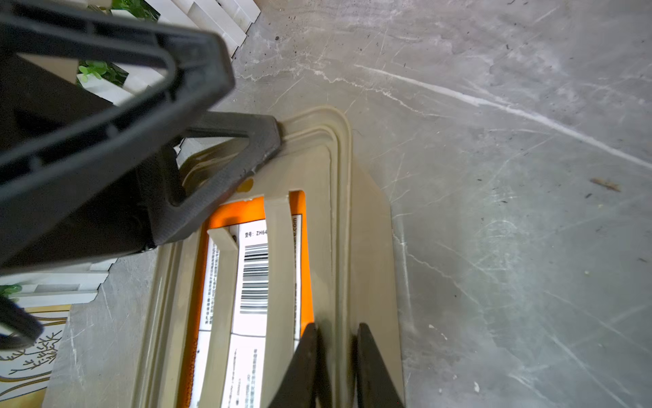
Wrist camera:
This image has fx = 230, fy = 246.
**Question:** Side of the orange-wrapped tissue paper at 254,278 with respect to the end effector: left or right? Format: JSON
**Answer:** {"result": "left"}

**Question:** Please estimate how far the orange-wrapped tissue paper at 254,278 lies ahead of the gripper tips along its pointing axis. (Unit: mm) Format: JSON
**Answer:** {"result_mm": 31}

